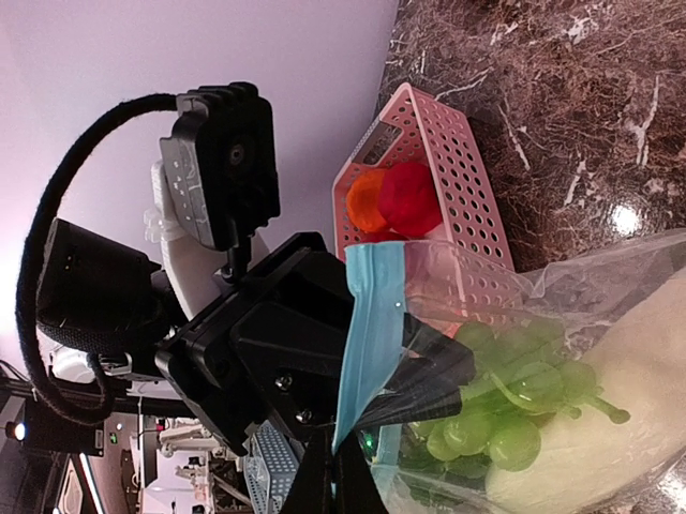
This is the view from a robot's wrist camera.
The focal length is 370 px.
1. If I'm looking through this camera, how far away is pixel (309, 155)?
644mm.
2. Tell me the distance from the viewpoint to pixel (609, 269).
203mm.
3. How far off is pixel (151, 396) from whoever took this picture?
685mm.
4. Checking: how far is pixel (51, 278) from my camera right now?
136mm.
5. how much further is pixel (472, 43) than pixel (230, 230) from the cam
248mm.
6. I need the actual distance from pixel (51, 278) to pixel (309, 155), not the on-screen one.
551mm.
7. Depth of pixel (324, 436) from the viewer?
85mm.
